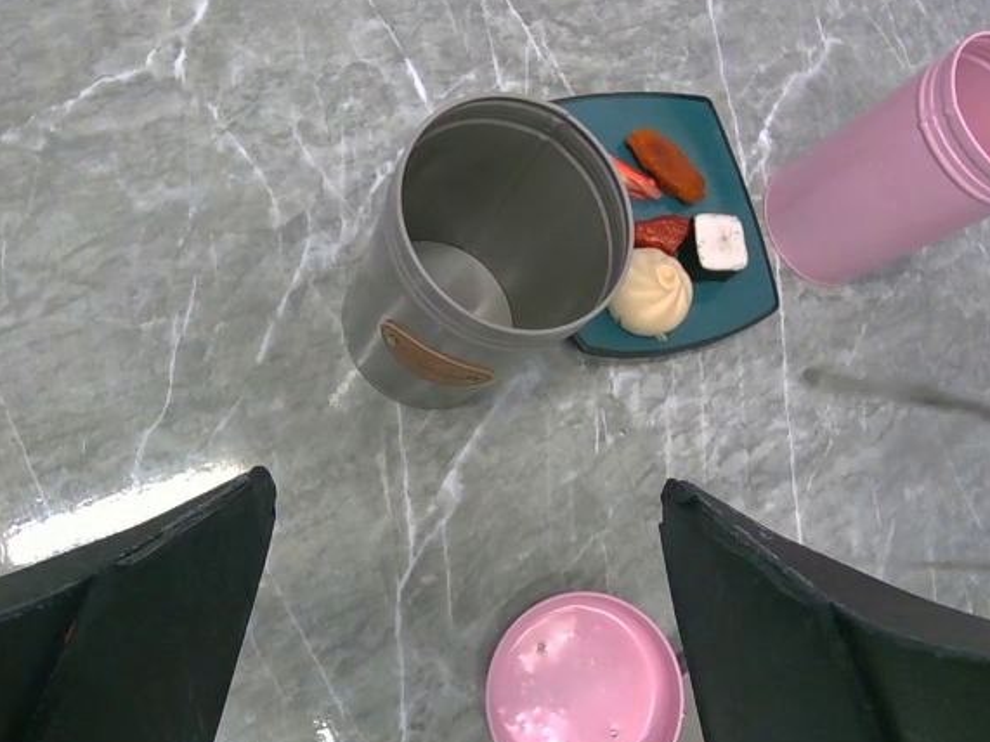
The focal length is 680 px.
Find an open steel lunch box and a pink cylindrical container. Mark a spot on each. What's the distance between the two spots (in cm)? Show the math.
Open steel lunch box: at (460, 321), depth ≈ 26.6 cm
Pink cylindrical container: at (883, 175), depth ≈ 42.9 cm
Offset across the image ≈ 28.6 cm
Depth offset = 42.9 - 26.6 = 16.3 cm
Distance = √(offset across the image² + depth offset²) = √(28.6² + 16.3²) = 32.9 cm
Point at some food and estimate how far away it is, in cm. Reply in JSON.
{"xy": [666, 165], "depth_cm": 47.3}
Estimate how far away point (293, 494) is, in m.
0.374
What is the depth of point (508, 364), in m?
0.311
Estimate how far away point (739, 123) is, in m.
0.535
